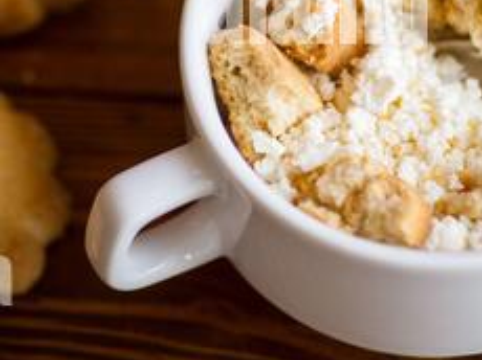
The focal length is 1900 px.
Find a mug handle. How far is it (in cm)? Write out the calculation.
Pixel: (149, 204)
Opposite edges: (95, 266), (212, 181)
Apparent size = √((212 - 95)² + (266 - 181)²) = 145 px
True size ≈ 3.3 cm
Depth = focal length · true size / apparent size = 1900 · 3.3 / 145 = 43.2 cm
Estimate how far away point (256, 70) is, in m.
0.439
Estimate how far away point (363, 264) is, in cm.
41.9
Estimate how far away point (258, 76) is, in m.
0.439
